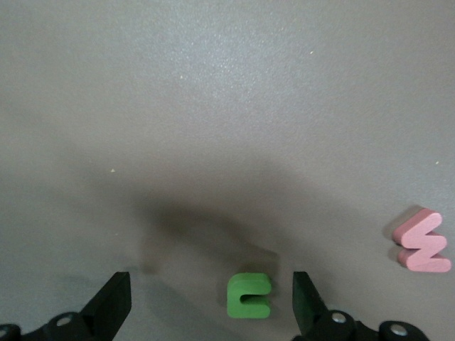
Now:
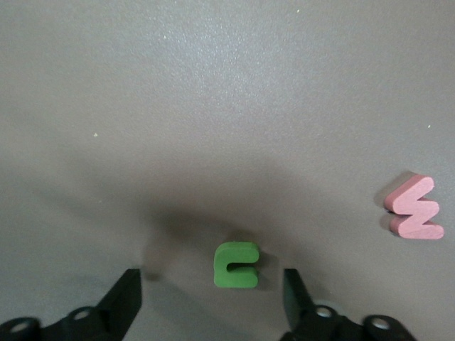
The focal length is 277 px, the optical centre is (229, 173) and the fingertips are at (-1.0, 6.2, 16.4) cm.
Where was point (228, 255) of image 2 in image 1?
[242, 287]
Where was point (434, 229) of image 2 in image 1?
[441, 263]
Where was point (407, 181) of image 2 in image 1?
[415, 215]
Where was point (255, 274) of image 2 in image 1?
[267, 304]
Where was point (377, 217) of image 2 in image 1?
[386, 248]
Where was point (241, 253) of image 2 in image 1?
[254, 285]
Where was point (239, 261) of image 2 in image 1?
[252, 292]
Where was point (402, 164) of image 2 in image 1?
[410, 198]
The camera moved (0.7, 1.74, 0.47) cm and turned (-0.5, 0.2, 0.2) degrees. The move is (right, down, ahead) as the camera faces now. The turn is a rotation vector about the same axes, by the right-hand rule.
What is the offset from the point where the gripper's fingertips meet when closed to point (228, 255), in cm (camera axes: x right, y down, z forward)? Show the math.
Same point in image 1: (242, 287)
Lens distortion: small
Corrected for the turn = (242, 287) rotated by (0.5, -0.2, -0.2) degrees = (241, 284)
Disparity in y = 284 - 255 = 29 px
Pixels from centre = 284 - 173 = 111 px
Depth = (focal length * move down - pixels from centre * move ahead) / disparity = (277 * 1.74 - 111 * 0.47) / 29 = (481.98 - 52.17) / 29 = 429.81 / 29 = 14.8 cm
Right of the camera = (x - centre x) * depth / focal length = (228 - 229) * 14.8 / 277 = -0.1 cm
Down from the camera = (y - centre y) * depth / focal length = (255 - 173) * 14.8 / 277 = 4.4 cm
Offset = (right, down, depth) - fingertips = (-0.1, 4.4, 14.8) - (-1.0, 6.2, 16.4) = (0.9, -1.8, -1.6) cm
Would closing now pinch that exact spot? no
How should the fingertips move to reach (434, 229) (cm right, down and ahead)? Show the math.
Same point in image 1: (441, 263)
Lens distortion: small
Corrected for the turn = (441, 263) rotated by (0.5, -0.2, -0.2) degrees = (439, 259)
Disparity in y = 259 - 229 = 30 px
Pixels from centre = 259 - 173 = 86 px
Depth = (focal length * move down - pixels from centre * move ahead) / disparity = (277 * 1.74 - 86 * 0.47) / 30 = (481.98 - 40.42) / 30 = 441.56 / 30 = 14.7 cm
Right of the camera = (x - centre x) * depth / focal length = (434 - 229) * 14.7 / 277 = 10.9 cm
Down from the camera = (y - centre y) * depth / focal length = (229 - 173) * 14.7 / 277 = 3.0 cm
Offset = (right, down, depth) - fingertips = (10.9, 3.0, 14.7) - (-1.0, 6.2, 16.4) = (11.9, -3.2, -1.7) cm
Would closing now pinch that exact spot? no
